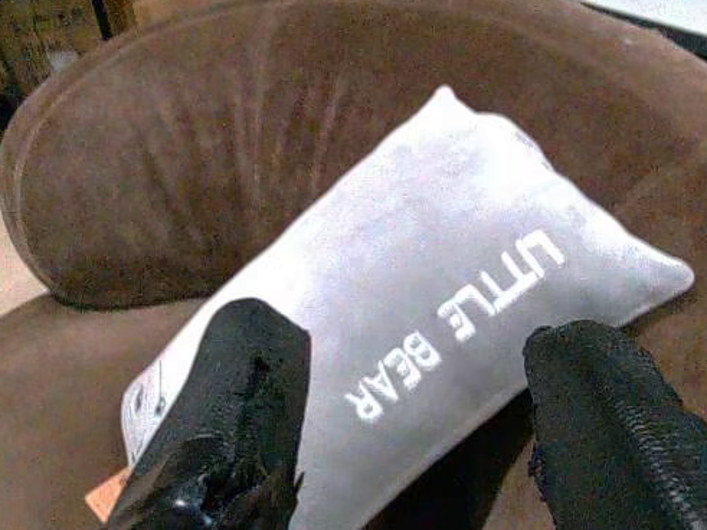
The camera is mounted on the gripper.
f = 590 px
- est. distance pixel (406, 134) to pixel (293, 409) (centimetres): 39.0
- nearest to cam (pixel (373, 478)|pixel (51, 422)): pixel (373, 478)
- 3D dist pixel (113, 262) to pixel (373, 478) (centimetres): 48.7
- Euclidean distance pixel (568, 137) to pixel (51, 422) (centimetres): 53.9
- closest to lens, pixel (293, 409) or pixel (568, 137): pixel (293, 409)
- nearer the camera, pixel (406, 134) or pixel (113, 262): pixel (406, 134)
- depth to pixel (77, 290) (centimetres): 72.4
